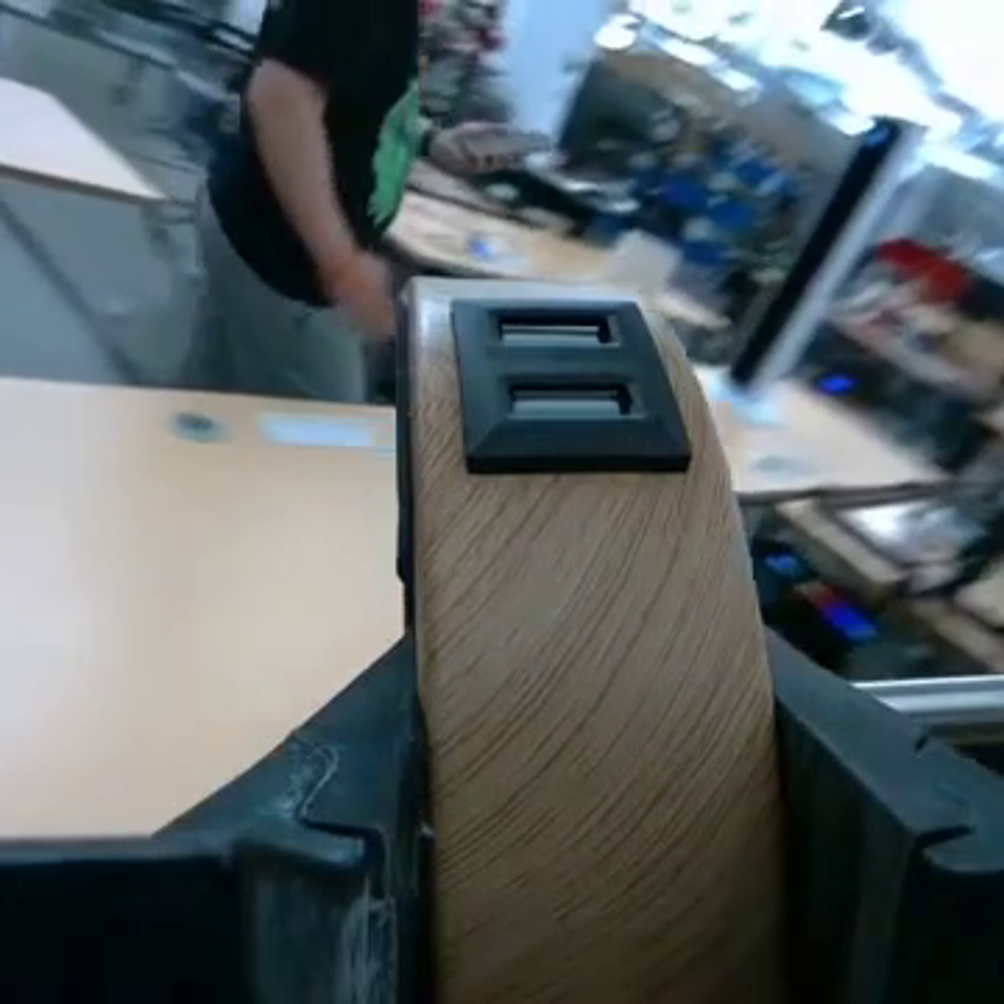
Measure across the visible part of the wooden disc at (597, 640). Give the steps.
Physical span: about 3.3 cm
Endpoints: (421, 652), (760, 630)
Span in the image = sqrt((760 - 421)^2 + (652 - 630)^2) = 340 px
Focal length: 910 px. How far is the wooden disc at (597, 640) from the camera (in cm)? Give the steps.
Depth = focal length * physical span / span in the image = 910 * 3.3 / 340 = 8.8 cm
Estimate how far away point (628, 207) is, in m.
4.65
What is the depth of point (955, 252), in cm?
475.9
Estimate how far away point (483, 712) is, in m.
0.08
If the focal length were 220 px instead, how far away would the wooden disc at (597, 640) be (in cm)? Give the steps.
Depth = focal length * physical span / span in the image = 220 * 3.3 / 340 = 2.1 cm
